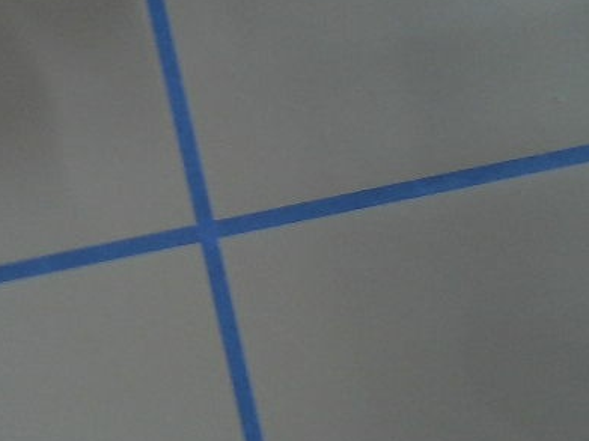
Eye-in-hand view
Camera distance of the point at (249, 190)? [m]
0.384 m

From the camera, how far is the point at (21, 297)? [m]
0.366 m

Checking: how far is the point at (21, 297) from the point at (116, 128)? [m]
0.105 m

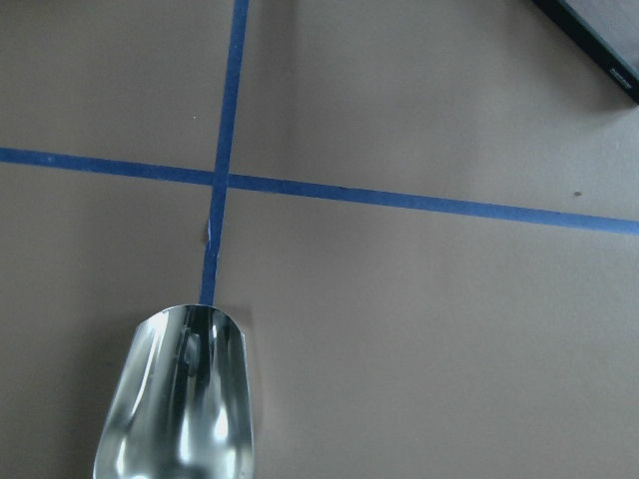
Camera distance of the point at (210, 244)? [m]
0.326 m

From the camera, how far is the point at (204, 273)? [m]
0.326 m

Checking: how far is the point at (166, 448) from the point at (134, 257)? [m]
0.128 m

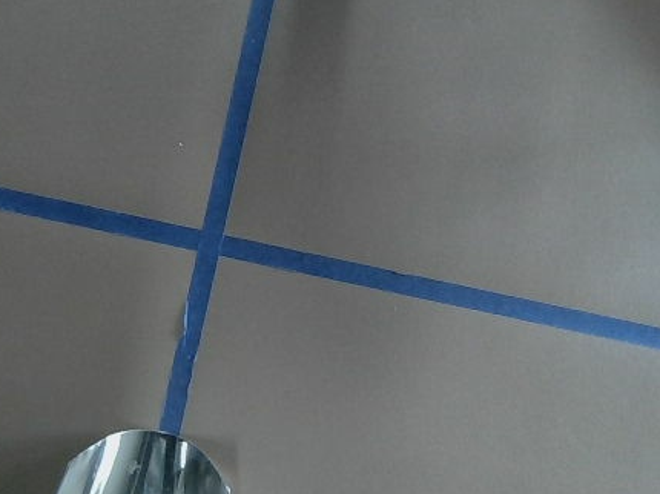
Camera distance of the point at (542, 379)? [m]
0.341 m

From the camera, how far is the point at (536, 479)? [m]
0.338 m

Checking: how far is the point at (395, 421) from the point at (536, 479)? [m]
0.073 m

